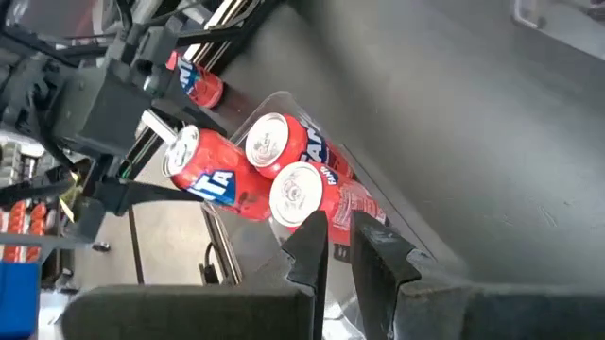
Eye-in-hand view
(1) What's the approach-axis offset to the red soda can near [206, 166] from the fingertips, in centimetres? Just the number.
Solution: 16.8
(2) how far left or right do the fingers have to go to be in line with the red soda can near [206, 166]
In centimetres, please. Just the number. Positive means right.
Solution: -10.3
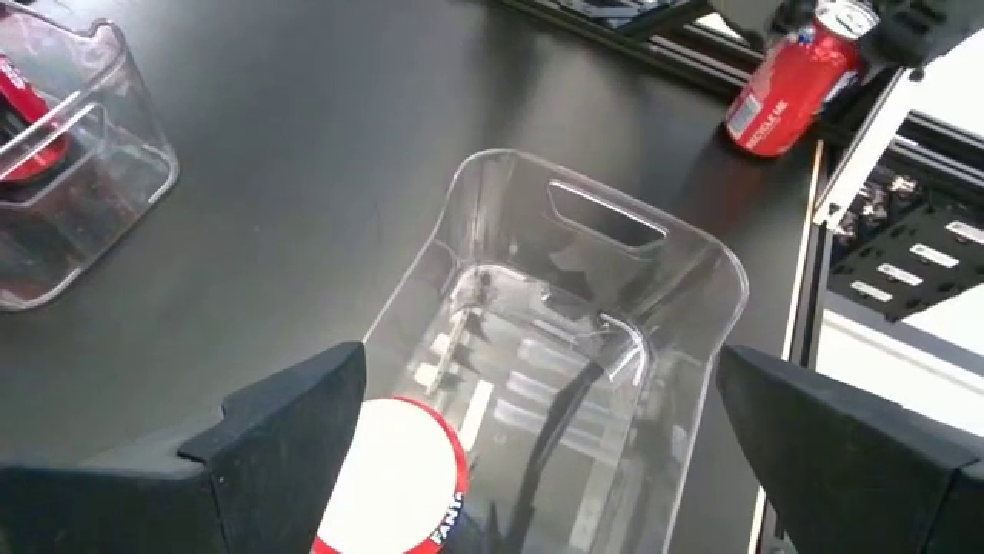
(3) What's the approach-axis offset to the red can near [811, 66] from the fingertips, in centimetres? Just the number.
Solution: 31.7
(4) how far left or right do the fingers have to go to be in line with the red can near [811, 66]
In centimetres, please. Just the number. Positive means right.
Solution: 23.0
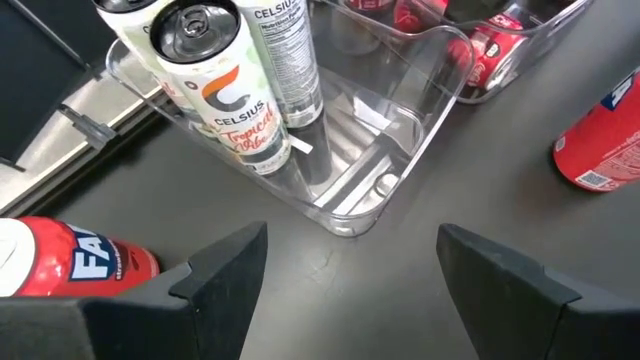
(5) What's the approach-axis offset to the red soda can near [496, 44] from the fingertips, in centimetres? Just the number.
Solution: 19.6
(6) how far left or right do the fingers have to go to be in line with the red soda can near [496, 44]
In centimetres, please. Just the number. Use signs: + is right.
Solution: 13.4
